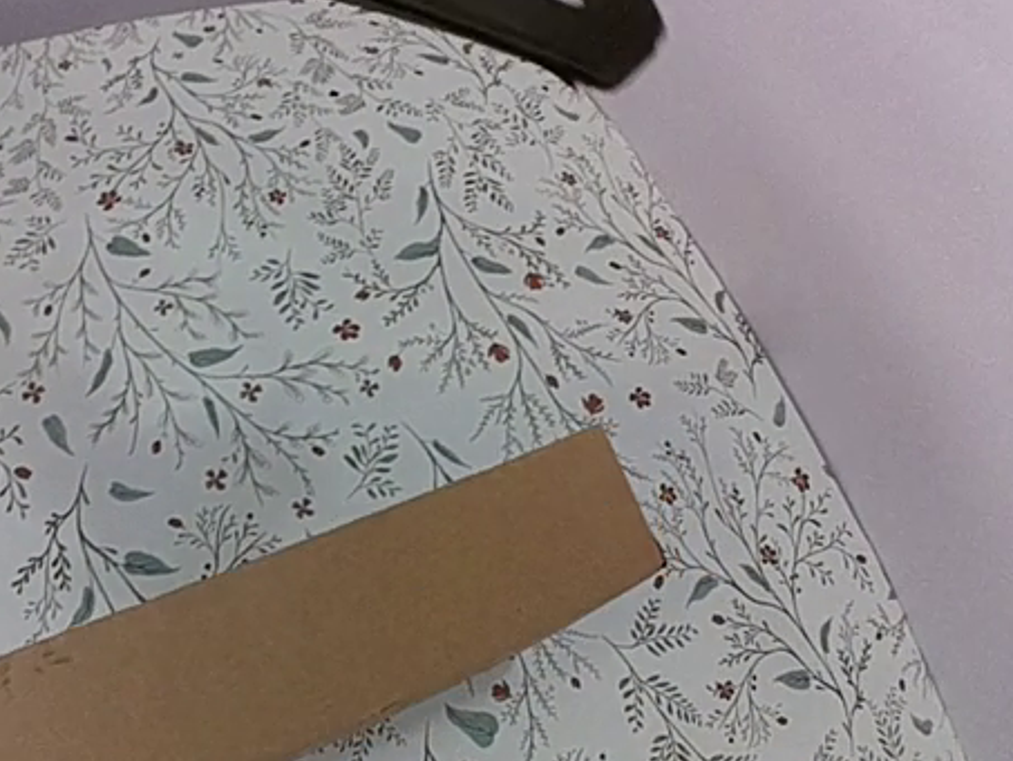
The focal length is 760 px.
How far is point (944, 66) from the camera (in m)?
0.366
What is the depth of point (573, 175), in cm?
62.6
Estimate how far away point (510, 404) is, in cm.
50.7
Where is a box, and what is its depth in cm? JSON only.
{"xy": [135, 715], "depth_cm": 20.6}
